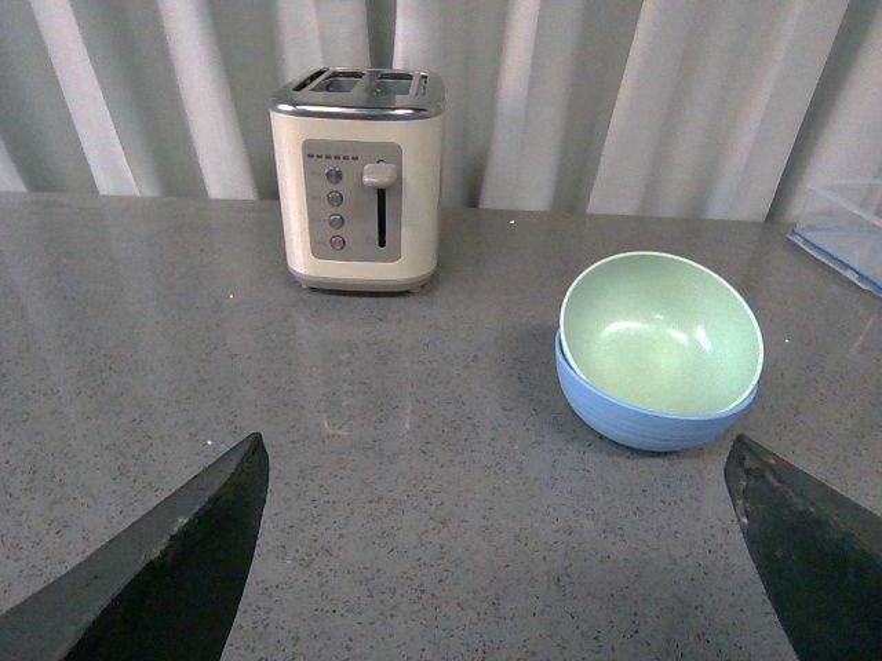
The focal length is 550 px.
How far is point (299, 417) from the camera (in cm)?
39.2
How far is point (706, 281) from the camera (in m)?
0.396
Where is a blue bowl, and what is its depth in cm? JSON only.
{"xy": [638, 427], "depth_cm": 33.8}
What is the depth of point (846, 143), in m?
0.719
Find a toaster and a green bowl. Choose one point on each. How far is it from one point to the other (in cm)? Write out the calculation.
Toaster: pixel (356, 131), depth ≈ 44.9 cm
Green bowl: pixel (659, 333), depth ≈ 42.9 cm
Gap in the image plane ≈ 29.2 cm
Depth gap = 44.9 - 42.9 = 2.0 cm
Straight-line distance = sqrt(gap in the image plane^2 + depth gap^2) = sqrt(29.2^2 + 2.0^2) = 29.3 cm
